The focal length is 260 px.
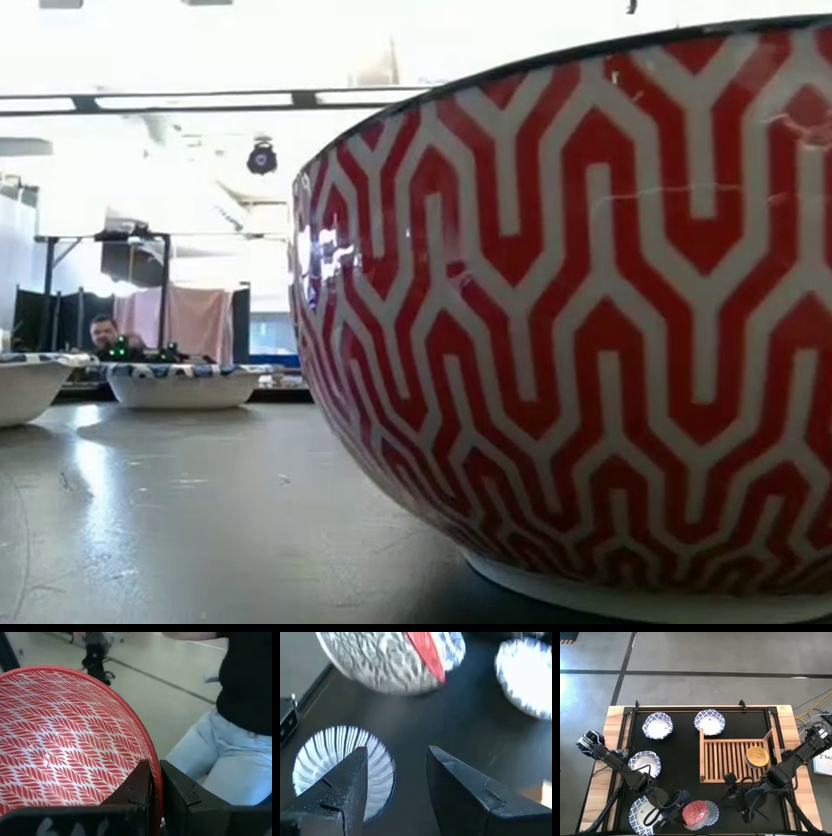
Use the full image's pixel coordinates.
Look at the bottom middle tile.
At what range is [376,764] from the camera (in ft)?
1.045

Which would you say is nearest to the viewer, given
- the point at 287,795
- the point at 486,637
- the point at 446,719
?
the point at 287,795

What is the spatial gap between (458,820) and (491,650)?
0.560m

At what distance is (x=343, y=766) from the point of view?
0.272ft

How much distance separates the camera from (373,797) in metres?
0.308

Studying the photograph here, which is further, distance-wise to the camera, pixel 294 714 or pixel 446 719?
pixel 446 719

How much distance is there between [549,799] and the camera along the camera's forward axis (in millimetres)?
228

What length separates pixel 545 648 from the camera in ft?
1.848

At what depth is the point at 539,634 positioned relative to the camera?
57.7cm

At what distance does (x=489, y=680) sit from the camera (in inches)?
20.78

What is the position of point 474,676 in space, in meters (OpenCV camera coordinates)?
(0.113, -0.115, 0.520)

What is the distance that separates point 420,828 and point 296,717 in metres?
0.219

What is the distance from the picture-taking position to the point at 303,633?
1384 millimetres

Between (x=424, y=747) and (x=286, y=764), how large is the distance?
20.2cm

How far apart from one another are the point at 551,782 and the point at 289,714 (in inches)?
16.42

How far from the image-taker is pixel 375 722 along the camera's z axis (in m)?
0.396

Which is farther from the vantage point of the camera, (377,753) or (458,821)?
(377,753)

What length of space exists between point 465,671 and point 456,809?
46.9 cm

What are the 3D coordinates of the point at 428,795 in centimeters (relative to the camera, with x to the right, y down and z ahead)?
(1.6, 8.4, 37.2)

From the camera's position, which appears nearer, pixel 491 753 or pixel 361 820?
pixel 361 820

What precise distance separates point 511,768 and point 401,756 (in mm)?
184

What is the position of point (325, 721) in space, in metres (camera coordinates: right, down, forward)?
(-0.134, -0.019, 0.367)

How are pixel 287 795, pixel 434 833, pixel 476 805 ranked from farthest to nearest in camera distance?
pixel 434 833 → pixel 287 795 → pixel 476 805
